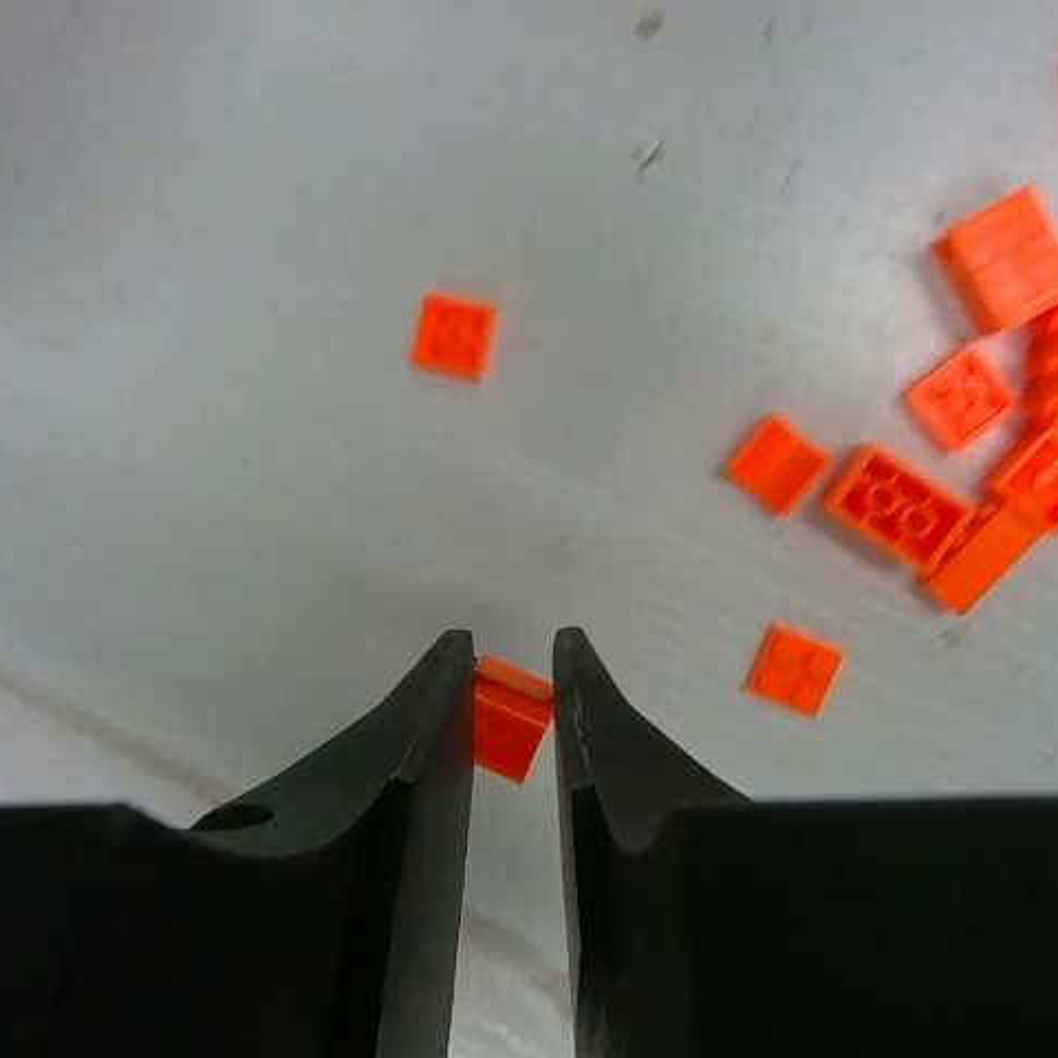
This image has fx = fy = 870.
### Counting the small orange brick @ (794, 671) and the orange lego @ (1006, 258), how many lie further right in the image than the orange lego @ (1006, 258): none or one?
none

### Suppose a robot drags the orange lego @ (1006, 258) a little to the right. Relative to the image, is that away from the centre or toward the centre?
away from the centre

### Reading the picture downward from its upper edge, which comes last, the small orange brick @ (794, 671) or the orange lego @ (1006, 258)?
the small orange brick

